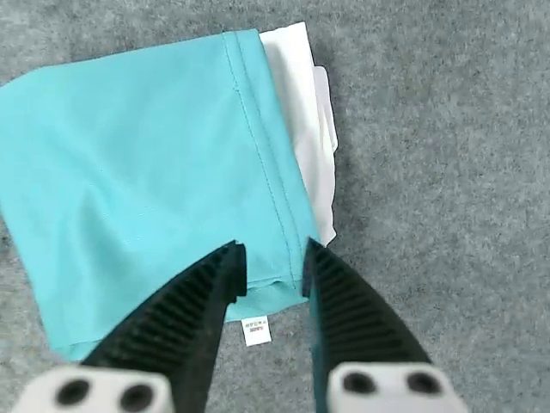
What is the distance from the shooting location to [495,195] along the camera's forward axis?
26.2 cm

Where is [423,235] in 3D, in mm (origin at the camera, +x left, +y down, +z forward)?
(-102, 23, 261)

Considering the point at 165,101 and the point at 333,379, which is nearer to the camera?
the point at 333,379

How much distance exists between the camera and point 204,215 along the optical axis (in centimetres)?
19.9

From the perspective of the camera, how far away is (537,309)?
0.272 meters

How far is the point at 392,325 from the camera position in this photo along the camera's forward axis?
0.094 m

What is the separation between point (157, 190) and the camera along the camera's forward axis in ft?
0.652

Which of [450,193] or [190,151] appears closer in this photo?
[190,151]

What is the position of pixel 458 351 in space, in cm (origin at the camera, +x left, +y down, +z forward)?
(-13.1, 10.5, 27.2)

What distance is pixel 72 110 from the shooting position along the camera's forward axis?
19.3 centimetres

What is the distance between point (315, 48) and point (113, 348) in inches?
8.38

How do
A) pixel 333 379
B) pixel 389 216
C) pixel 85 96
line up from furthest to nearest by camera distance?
pixel 389 216 > pixel 85 96 > pixel 333 379

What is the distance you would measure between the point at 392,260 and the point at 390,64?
0.417 ft

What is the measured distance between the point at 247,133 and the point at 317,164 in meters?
0.048

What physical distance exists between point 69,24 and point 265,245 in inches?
6.89

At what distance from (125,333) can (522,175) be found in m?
0.270

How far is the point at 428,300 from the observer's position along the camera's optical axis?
266 mm

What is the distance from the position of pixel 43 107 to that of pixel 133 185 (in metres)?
0.058

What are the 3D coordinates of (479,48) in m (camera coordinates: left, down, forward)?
(-0.134, -0.098, 0.252)

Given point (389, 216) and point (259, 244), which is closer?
point (259, 244)

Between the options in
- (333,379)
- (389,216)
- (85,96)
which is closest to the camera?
(333,379)

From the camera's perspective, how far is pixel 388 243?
26.0 cm

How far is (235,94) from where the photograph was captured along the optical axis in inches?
7.63
